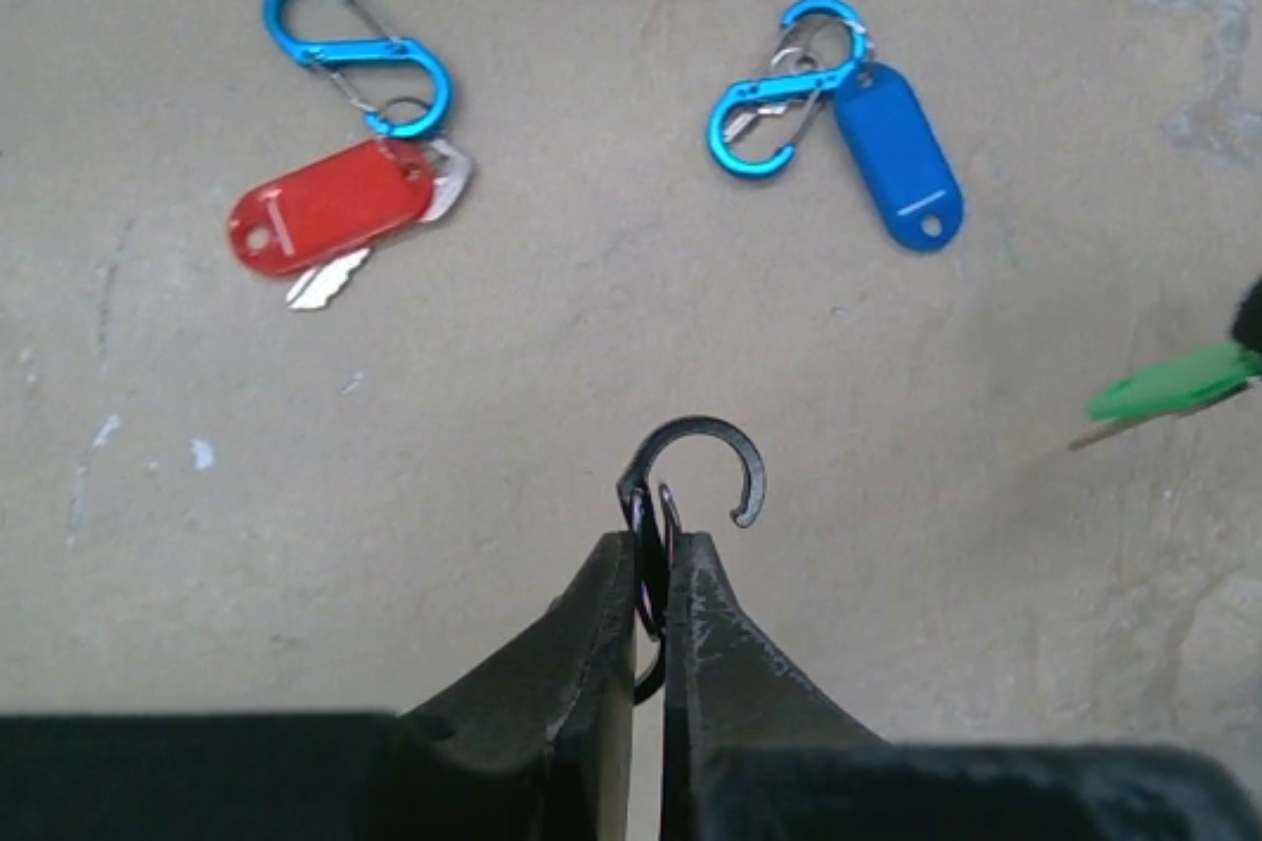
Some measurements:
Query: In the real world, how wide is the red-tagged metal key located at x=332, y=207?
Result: My estimate is 2.2 cm.
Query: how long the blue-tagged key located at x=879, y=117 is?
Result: Around 4.8 cm long.
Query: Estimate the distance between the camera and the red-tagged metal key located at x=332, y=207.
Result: 21.3 cm or so.
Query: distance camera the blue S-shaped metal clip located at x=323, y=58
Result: It's roughly 21.6 cm from the lens.
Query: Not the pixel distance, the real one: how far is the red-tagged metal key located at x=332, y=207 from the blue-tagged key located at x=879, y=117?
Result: My estimate is 13.3 cm.
